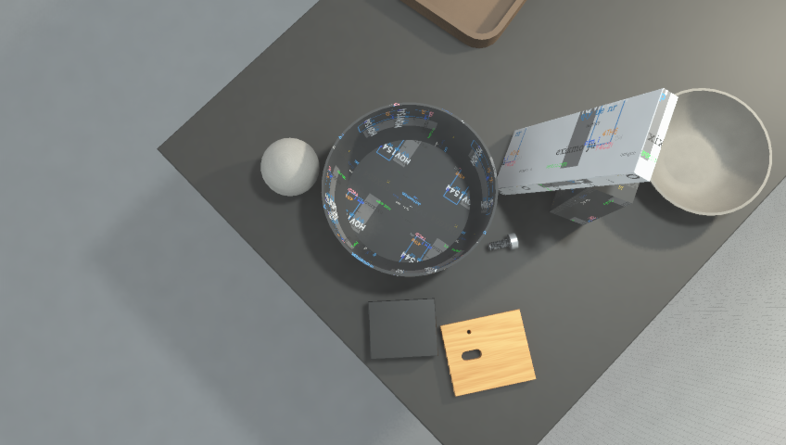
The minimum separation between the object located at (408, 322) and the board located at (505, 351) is 0.2 inches.
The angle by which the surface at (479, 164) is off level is 79 deg.
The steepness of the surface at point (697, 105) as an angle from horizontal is 53 deg.
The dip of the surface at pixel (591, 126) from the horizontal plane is 69 deg.
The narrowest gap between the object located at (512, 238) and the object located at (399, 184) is 0.9 inches.
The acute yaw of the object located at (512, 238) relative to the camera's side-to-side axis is 14 deg.
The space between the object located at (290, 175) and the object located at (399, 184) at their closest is 0.6 inches.
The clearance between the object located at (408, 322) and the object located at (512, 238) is 3.4 inches.
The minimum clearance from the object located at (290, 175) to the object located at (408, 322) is 5.7 inches.
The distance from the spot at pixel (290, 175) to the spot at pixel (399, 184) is 5.3 inches.
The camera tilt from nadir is 8 deg.
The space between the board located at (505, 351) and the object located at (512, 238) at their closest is 2.7 inches.
